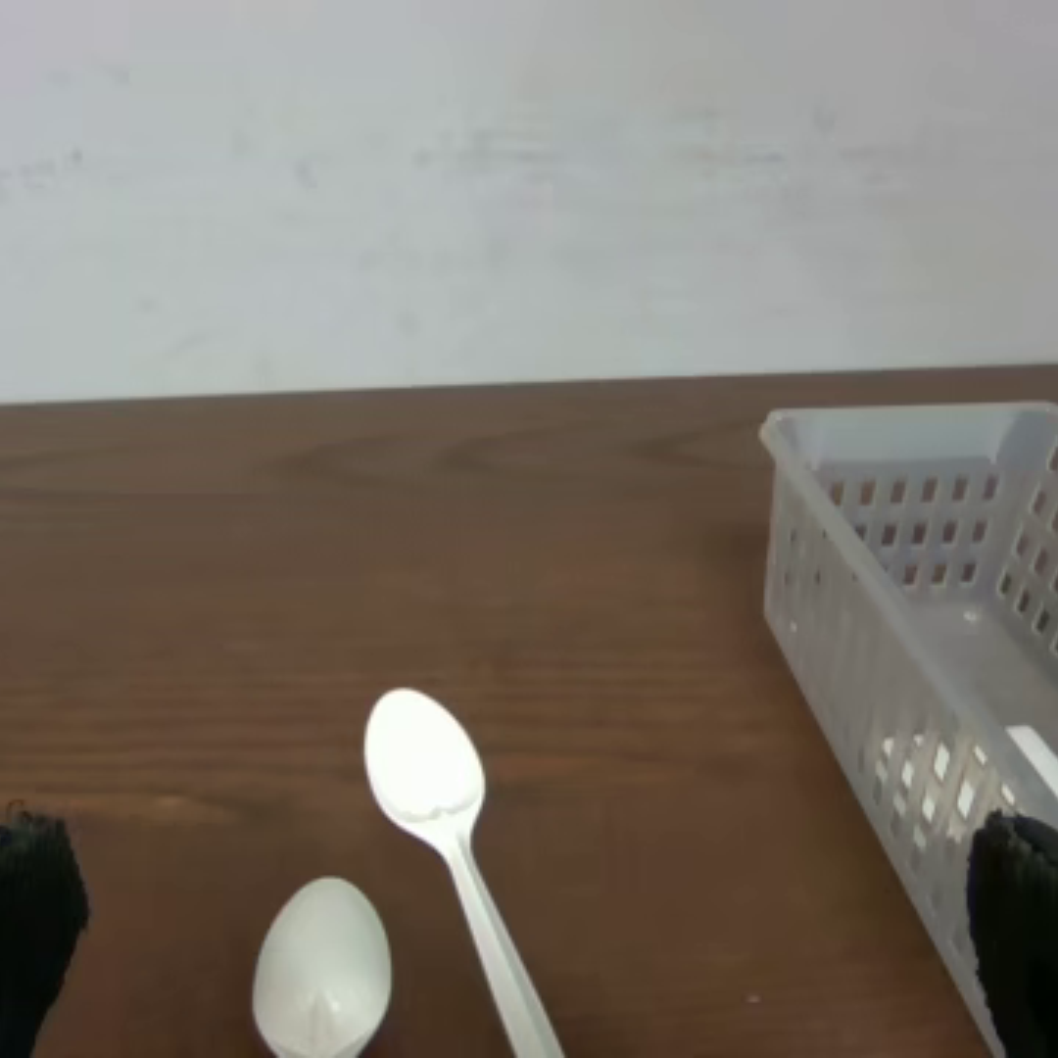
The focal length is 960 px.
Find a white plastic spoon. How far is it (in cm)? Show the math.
Position in the image: (324, 971)
Endpoints: (257, 968), (389, 968)
Apparent size = 389 - 257 = 132 px
Actual size ≈ 3.7 cm
Depth = focal length × actual size / apparent size = 960 × 3.7 / 132 = 26.9 cm
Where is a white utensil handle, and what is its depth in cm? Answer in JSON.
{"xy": [515, 997], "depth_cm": 26.0}
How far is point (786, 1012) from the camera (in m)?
0.258
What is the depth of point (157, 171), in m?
0.513
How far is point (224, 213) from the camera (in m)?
0.528
